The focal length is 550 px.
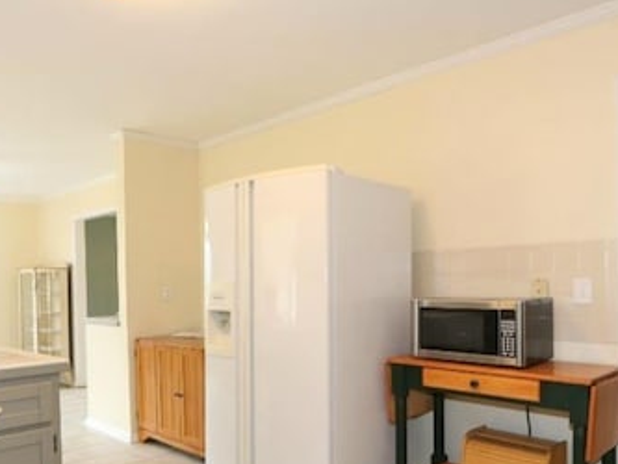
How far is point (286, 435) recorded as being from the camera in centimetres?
263

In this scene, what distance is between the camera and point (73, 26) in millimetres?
2557

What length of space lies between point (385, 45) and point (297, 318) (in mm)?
1486

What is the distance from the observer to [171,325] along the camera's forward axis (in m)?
4.36

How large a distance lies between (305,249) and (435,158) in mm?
1079

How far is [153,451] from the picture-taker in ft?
12.5

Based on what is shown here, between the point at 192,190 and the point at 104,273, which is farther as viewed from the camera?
the point at 104,273

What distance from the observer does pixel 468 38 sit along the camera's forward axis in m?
2.99

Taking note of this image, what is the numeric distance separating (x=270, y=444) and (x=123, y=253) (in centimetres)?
208

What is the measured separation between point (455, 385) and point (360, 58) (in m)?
1.80

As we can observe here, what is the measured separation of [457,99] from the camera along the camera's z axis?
321 centimetres

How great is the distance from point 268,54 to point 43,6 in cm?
115

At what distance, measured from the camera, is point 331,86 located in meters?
3.57

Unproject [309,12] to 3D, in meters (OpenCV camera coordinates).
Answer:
(-0.02, -0.98, 2.61)

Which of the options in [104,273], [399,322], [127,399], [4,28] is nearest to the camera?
[4,28]

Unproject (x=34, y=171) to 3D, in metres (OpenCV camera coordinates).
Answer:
(-2.86, -0.62, 5.48)

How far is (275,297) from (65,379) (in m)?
4.91

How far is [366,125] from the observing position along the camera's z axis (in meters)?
3.61

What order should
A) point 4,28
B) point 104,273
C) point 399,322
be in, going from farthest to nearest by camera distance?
point 104,273, point 399,322, point 4,28

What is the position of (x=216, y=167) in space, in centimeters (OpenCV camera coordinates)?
(-79, -52, 458)

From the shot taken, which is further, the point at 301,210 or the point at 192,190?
the point at 192,190

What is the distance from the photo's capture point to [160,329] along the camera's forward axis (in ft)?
14.0

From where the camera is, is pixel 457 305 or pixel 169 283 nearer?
pixel 457 305
